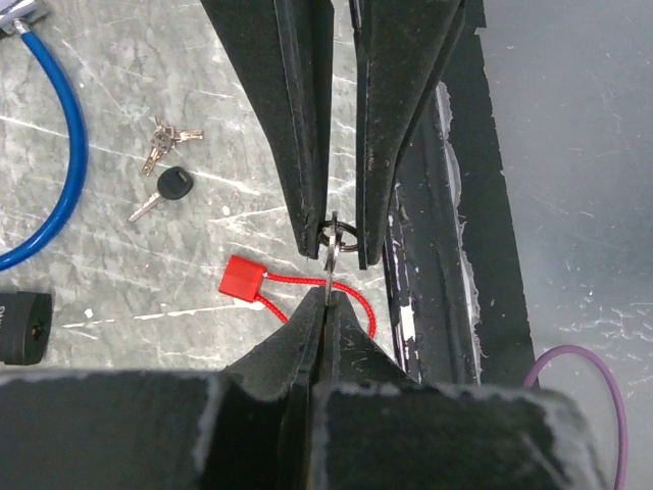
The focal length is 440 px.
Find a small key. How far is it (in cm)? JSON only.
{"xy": [173, 181], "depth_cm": 38.5}
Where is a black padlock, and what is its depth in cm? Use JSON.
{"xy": [8, 324], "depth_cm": 33.5}
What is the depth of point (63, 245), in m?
0.37
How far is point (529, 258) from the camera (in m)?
0.41
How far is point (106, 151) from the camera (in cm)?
38.6
